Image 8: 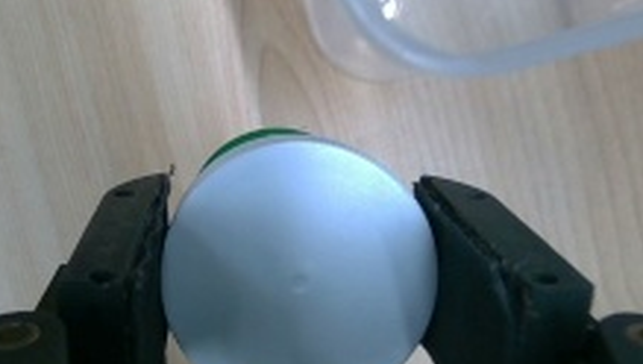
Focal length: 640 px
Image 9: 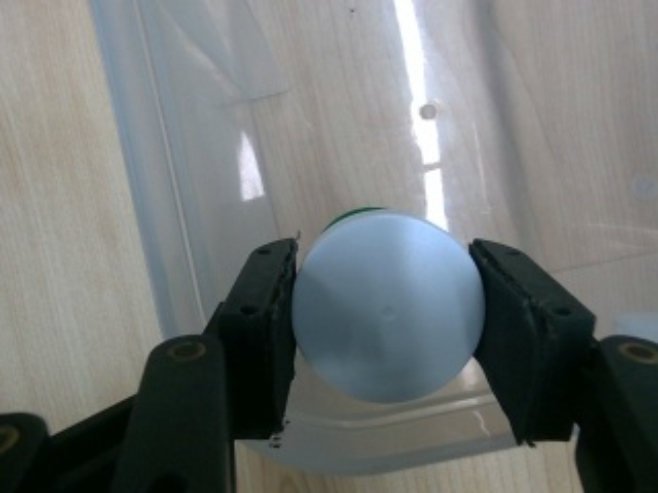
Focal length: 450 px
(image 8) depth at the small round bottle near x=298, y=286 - 8.9 cm
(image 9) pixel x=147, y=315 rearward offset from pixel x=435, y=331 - 9.6 cm
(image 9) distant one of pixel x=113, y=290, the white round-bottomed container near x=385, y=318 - pixel x=113, y=290
